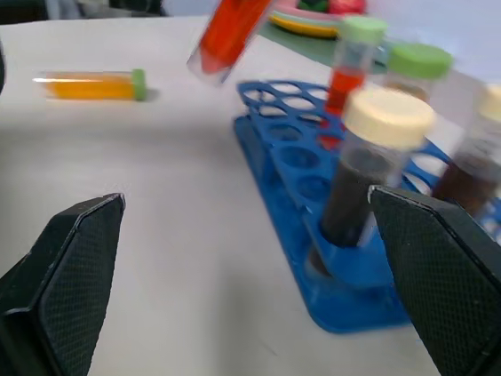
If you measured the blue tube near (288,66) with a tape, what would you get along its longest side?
not in view
